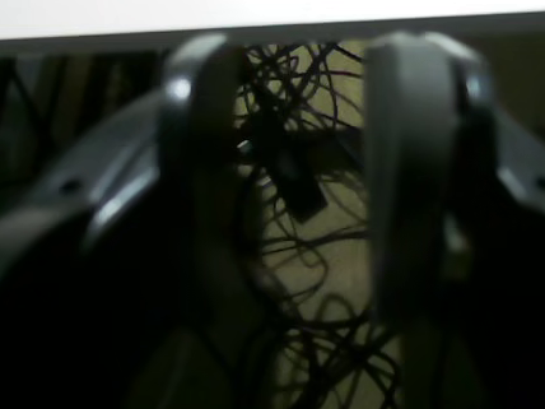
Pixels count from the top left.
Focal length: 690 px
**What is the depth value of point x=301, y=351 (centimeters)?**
84.8 cm.

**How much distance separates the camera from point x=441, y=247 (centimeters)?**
9.1 cm.

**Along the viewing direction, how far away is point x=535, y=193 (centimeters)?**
8.1 cm.

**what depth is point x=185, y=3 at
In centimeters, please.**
17.2 cm.

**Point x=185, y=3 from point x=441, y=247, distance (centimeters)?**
10.8 cm.

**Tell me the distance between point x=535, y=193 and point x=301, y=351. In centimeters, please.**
78.6 cm.

